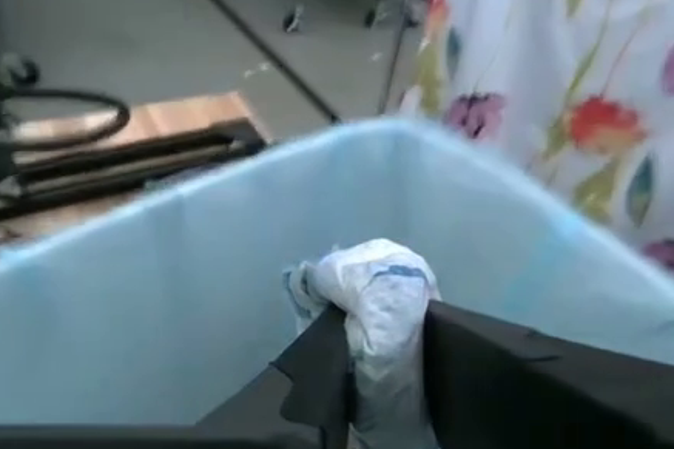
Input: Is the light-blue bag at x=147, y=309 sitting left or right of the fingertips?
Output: Left.
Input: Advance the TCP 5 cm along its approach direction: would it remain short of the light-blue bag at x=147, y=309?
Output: Yes.
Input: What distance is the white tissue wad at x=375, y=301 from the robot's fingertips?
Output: Roughly 1.6 cm.
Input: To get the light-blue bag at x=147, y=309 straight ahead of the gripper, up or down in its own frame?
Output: Down.
